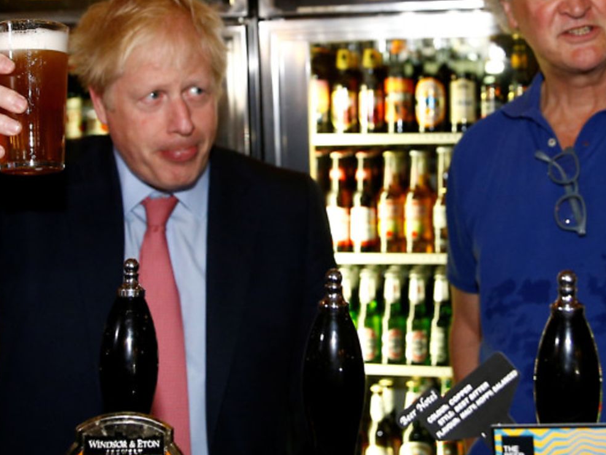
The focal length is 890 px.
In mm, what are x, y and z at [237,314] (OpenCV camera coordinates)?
(-102, 137, 1405)

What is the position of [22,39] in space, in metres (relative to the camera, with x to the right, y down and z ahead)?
(-0.30, -0.20, 0.99)

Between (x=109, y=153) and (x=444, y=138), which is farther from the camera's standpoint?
(x=444, y=138)

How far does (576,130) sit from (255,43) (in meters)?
1.40

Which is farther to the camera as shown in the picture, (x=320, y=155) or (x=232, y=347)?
(x=320, y=155)

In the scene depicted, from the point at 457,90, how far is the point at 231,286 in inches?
66.0

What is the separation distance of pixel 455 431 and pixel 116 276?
743 mm

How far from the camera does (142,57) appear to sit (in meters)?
1.51

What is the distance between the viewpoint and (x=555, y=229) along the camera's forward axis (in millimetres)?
1565

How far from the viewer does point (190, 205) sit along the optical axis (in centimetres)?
157

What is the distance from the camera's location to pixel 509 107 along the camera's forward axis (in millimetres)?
1764

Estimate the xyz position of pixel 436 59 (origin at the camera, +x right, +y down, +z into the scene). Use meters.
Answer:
(0.46, -0.58, 3.04)

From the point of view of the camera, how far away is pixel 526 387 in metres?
1.54

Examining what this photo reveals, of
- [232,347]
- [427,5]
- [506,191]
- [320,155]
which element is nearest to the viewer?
[232,347]

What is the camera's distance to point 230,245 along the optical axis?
58.4 inches

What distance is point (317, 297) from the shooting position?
5.01 feet

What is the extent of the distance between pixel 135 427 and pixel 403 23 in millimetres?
2124

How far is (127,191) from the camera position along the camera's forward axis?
5.12ft

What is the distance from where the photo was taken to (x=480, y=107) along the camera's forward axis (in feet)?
9.69

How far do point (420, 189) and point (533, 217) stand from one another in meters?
1.42

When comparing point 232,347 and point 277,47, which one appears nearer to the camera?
point 232,347

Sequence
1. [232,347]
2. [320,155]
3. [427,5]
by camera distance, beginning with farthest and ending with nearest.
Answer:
[320,155], [427,5], [232,347]

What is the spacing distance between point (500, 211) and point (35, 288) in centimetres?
83
